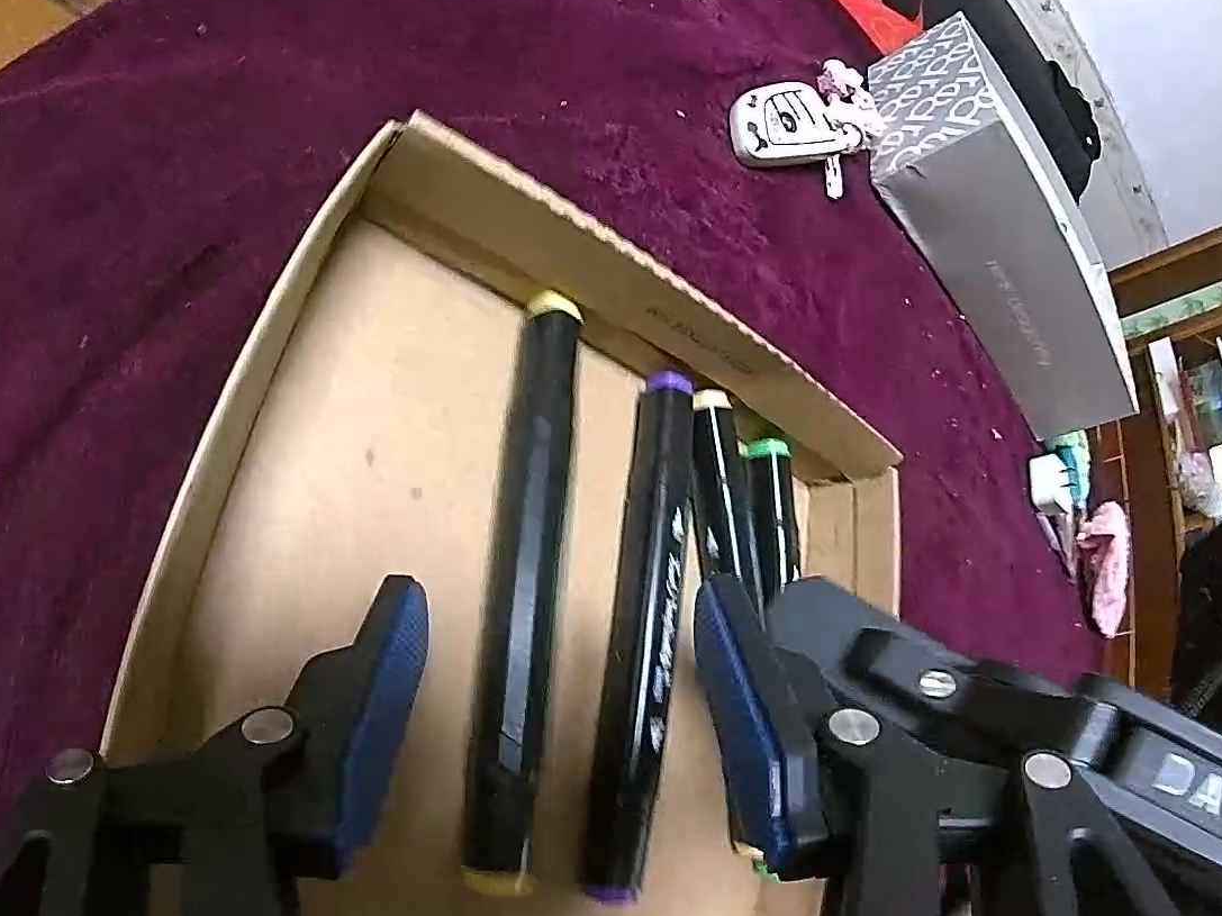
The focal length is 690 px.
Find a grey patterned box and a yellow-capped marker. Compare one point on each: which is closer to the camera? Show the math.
Grey patterned box: pixel (1001, 246), depth ≈ 35.1 cm
Yellow-capped marker: pixel (523, 593), depth ≈ 14.6 cm
Comparison: 14.6 < 35.1
Answer: yellow-capped marker
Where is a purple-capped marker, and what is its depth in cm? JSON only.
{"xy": [648, 626], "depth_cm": 16.4}
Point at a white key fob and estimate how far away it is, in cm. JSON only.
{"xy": [781, 127], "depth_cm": 28.6}
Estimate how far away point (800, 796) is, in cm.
6.8
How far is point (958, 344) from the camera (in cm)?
39.2
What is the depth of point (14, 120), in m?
0.105
